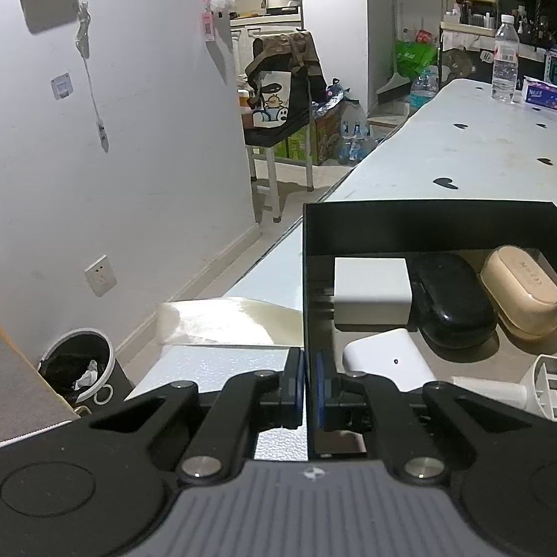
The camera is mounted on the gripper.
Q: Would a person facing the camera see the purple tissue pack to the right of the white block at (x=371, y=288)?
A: no
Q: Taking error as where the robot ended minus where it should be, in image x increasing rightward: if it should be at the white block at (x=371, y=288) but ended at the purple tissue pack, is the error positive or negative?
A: positive
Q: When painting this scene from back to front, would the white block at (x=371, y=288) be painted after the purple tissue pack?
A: yes
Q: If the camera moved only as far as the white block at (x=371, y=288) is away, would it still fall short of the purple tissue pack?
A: yes
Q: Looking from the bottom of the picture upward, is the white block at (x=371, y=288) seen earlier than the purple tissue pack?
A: yes
